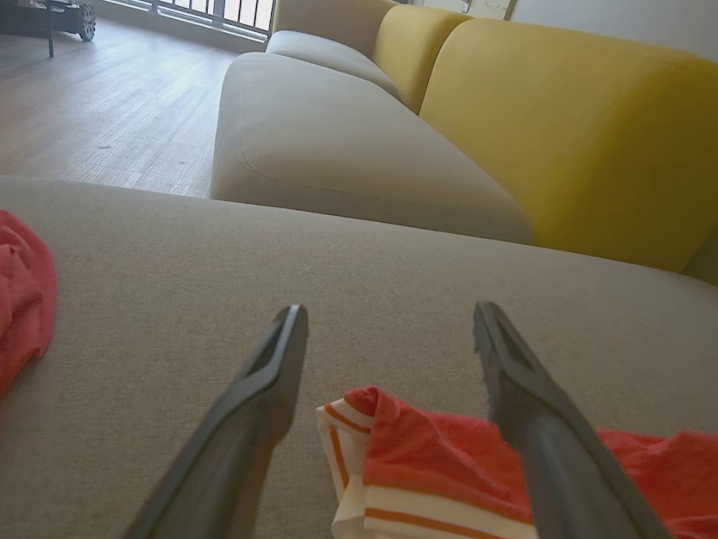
distance from point (243,135) to the cushion @ (181,296)? Reply in plain English.
Answer: Measured point to point, point (243,135) and the cushion @ (181,296) are 0.53 meters apart.
Of point (229,49) and the cushion @ (181,296), which lies nearer to the camera? Reply in plain English.
Answer: For point (229,49) versus the cushion @ (181,296), closer to the camera is the cushion @ (181,296).
what is the distance from camera to point (43,44) minus the distance to point (371,256)
Reply in plain English.
Answer: The additional distance from the camera to point (43,44), beyond point (371,256), is 1.81 meters.
For this image, determine the depth of point (116,285). Reply in plain English.
Answer: Point (116,285) sits 0.28 meters from the camera.
Would you say point (312,10) is behind point (243,135), depth-wise, from the camera's view? (Y/N)
Answer: Y
